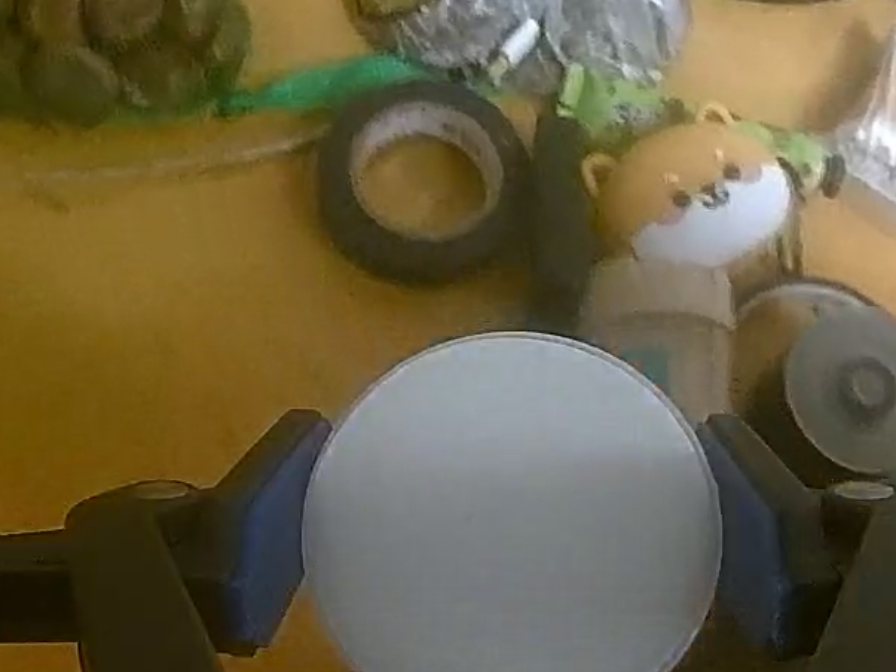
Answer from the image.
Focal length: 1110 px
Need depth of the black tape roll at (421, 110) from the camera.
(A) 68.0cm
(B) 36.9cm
B
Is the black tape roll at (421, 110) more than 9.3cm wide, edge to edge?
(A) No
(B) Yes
A
